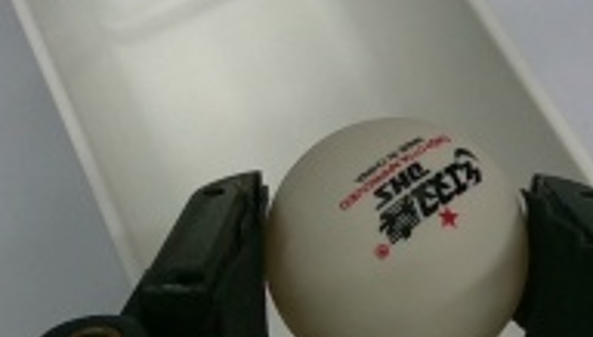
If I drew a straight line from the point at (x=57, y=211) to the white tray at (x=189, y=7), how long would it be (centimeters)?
9.2 cm
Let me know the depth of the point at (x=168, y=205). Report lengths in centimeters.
23.8 cm
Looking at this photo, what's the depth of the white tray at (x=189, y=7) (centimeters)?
26.6 cm
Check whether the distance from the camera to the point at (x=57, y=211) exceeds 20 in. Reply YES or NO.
NO
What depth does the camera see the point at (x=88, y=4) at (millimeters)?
255 mm
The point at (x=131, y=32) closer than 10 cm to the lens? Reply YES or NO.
NO
